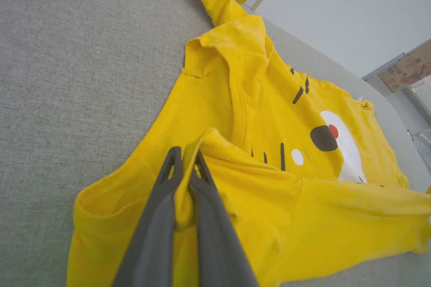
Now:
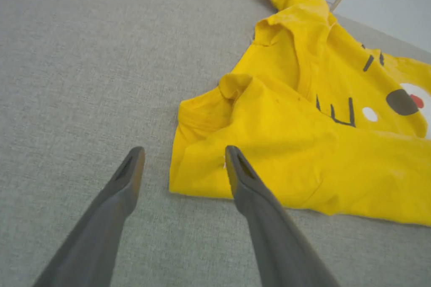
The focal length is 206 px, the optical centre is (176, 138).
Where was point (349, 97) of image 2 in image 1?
[281, 142]
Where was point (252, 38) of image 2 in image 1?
[182, 65]
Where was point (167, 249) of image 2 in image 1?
out of view
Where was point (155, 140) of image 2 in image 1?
[39, 261]
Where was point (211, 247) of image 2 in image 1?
out of view
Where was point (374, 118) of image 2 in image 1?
[301, 161]
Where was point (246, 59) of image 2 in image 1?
[173, 99]
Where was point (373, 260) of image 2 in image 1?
out of view
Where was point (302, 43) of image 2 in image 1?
[239, 83]
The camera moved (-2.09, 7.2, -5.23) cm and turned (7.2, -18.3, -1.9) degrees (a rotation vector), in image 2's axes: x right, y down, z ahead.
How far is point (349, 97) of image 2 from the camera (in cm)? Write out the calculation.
Same point in image 1: (281, 142)
Lens distortion: too large to triangulate
Depth ≈ 20.6 cm
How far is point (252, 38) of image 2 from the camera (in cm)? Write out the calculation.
Same point in image 1: (182, 65)
Lens distortion: small
Corrected for the turn = (182, 65) rotated by (-7.2, 18.3, 1.9) degrees = (252, 91)
Shift in y = 91 - 38 = 53 px
Pixels from centre = 91 - 138 = -47 px
Depth = (focal length * move down - pixels from centre * move ahead) / shift = (206 * 7.2 - (-47) * (-5.23)) / 53 = (1483.2 - 245.81) / 53 = 1237.39 / 53 = 23.3 cm
